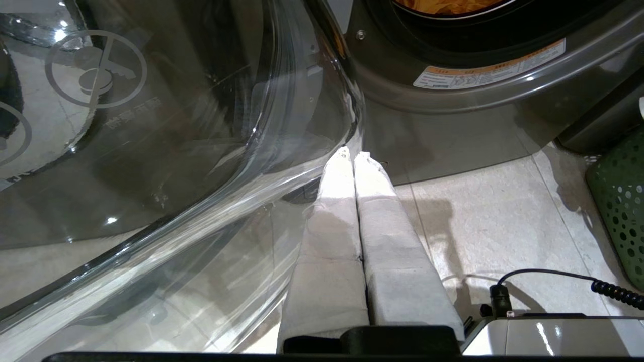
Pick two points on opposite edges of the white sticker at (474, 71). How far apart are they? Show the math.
Actual size: about 25.3 cm
Endpoints: (413, 84), (563, 53)
Apparent size = sqrt((563 - 413)^2 + (84 - 53)^2) = 153 px
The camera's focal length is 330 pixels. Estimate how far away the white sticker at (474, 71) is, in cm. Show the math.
Depth = focal length * actual size / apparent size = 330 * 25.3 / 153 = 54.6 cm
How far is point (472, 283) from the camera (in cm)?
72.6
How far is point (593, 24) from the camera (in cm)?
48.8
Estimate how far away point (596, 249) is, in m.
0.753
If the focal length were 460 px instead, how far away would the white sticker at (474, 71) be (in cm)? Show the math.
Depth = focal length * actual size / apparent size = 460 * 25.3 / 153 = 76.1 cm
